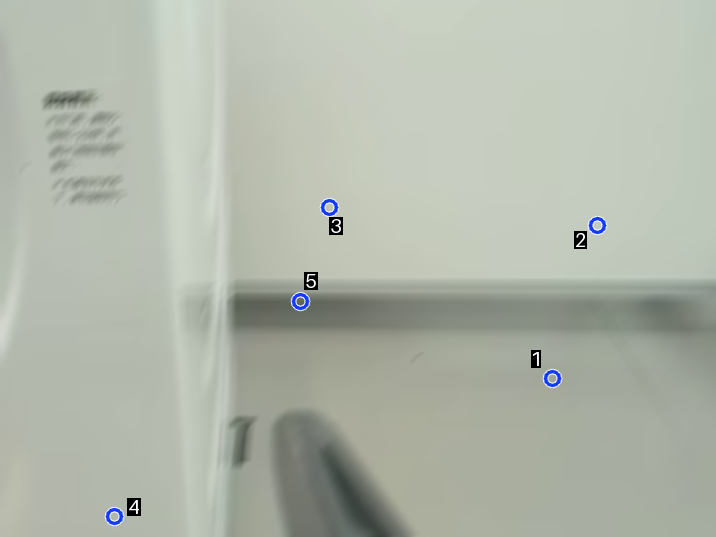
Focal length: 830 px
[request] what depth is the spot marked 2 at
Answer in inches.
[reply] The depth is 41.4 inches.
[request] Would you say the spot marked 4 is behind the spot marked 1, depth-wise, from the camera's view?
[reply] no
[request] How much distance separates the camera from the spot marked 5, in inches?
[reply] It's roughly 47.5 inches from the lens.
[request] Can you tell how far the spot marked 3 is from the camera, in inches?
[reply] Somewhere near 39.7 inches.
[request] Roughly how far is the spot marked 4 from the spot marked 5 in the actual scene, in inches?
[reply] The distance is about 31.8 inches.
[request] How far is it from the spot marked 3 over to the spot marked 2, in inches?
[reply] Roughly 11.4 inches in a straight line.
